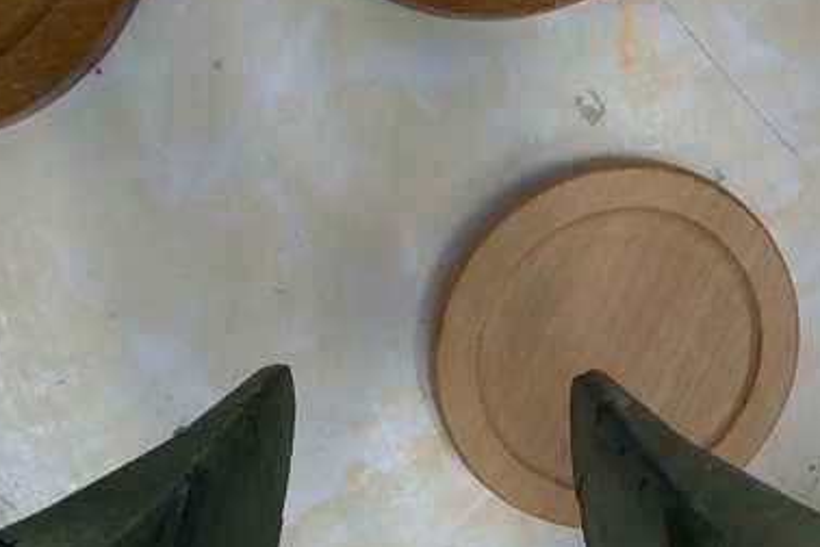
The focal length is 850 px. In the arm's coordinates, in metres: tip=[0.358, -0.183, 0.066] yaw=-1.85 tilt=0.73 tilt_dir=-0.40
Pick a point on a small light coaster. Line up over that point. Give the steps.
Small light coaster: pixel (617, 337)
Where the gripper would land: (412, 334)
Error right in the image ≈ 0.048 m
Error up in the image ≈ -0.001 m
Image right, in the arm's axes = (cos(yaw), sin(yaw)) = (cos(-1.85), sin(-1.85)) = (-0.276, -0.961)
Image up, in the arm's axes = (-sin(yaw), cos(yaw)) = (0.961, -0.276)
Move = error right * image right + error up * image up = 0.048 * (-0.276, -0.961) + (-0.001) * (0.961, -0.276) = (-0.014, -0.046) m
Target = tip + move = (0.358, -0.183) + (-0.014, -0.046) = (0.344, -0.229) m
Distance to move = sqrt((-0.014)^2 + (-0.046)^2) = 0.048 m
Lined up before moving (within 0.02 m)? 0.048 >= 0.02, so no
